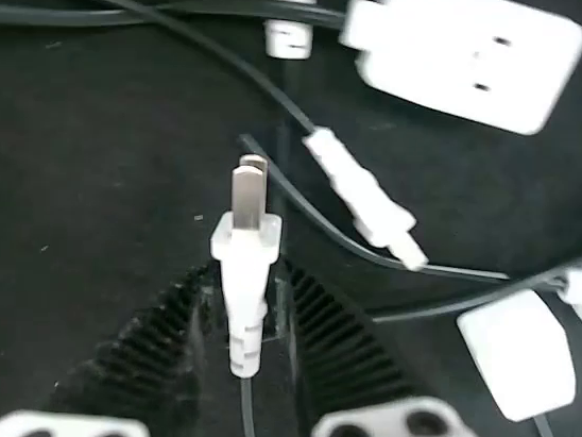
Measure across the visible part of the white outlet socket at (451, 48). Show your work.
Real size: about 6.5 cm
Endpoints: (347, 18), (565, 82)
Size in the image = sqrt((565 - 347)^2 + (82 - 18)^2) = 227 px
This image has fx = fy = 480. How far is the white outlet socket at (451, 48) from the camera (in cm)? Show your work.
Depth = focal length * real size / size in the image = 480 * 6.5 / 227 = 13.7 cm
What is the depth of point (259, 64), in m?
0.15
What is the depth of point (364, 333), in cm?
9.9
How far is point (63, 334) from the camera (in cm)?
19.0
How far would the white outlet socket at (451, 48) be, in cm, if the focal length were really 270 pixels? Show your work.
Depth = focal length * real size / size in the image = 270 * 6.5 / 227 = 7.7 cm
